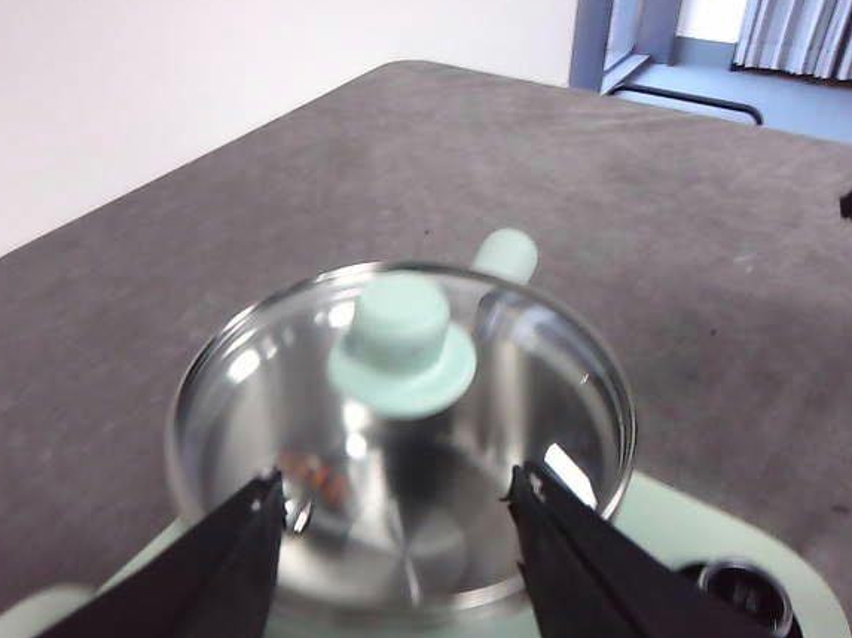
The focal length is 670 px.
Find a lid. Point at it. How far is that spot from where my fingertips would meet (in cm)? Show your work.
Where the fingertips would meet: at (399, 461), depth ≈ 13.3 cm
Lid: at (412, 454), depth ≈ 28.9 cm
Forward = object depth - fingertip depth = 28.9 - 13.3 = 15.6 cm
Right of the fingertips ≈ 0.6 cm
Down from the fingertips ≈ 2.9 cm
Straight-line distance = sqrt(forward^2 + right^2 + down^2) = sqrt(15.6^2 + 0.6^2 + 2.9^2) = 15.9 cm
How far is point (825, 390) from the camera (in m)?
0.43
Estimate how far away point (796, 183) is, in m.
0.63
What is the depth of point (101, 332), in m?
0.50
